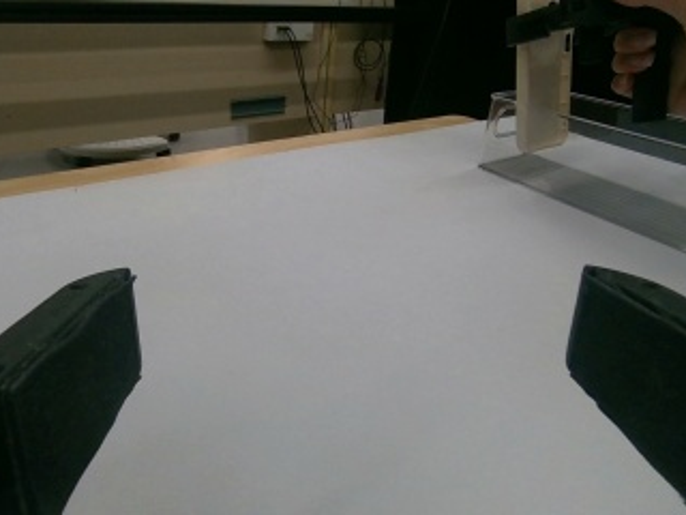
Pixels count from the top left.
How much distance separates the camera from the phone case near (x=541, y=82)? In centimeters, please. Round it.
Roughly 44cm.

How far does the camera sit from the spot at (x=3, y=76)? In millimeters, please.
1107mm, roughly.

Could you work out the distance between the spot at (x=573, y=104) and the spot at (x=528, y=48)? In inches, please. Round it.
approx 4in

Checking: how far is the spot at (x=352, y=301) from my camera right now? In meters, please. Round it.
It's about 0.28m away.

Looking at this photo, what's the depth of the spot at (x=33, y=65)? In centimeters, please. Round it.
Looks like 114cm.

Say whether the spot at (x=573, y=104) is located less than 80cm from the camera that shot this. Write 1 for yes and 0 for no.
1

